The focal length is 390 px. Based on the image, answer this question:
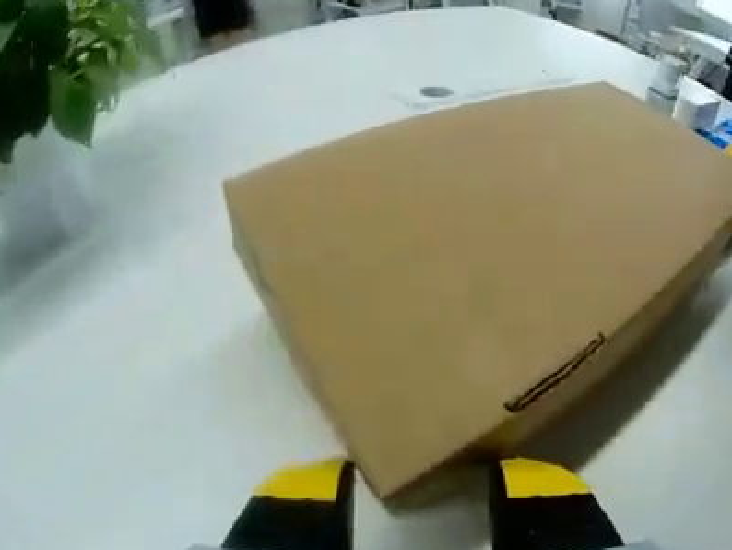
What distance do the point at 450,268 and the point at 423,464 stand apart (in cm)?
6.3

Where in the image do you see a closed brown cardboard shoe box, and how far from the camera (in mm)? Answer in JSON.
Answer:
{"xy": [484, 255], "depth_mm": 126}

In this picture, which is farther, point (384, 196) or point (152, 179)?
point (152, 179)

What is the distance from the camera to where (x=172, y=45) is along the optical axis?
2446 millimetres

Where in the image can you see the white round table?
(59, 384)

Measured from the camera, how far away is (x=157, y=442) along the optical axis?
18.4 cm

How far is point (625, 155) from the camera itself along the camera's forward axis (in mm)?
165

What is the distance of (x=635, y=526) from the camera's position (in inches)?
4.84

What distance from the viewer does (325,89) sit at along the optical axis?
478mm

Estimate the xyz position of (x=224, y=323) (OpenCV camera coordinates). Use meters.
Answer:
(-0.091, 0.030, 0.235)

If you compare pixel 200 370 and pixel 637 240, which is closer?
pixel 637 240

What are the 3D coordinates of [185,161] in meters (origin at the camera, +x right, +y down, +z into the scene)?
(-0.205, -0.126, 0.391)

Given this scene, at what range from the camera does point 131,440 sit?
0.18 metres

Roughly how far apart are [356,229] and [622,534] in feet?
0.60

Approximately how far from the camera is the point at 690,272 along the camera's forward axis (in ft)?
0.42

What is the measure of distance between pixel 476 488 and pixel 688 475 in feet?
0.39

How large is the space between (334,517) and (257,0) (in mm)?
3001

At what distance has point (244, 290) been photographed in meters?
0.25

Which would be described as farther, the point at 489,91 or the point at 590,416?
the point at 489,91
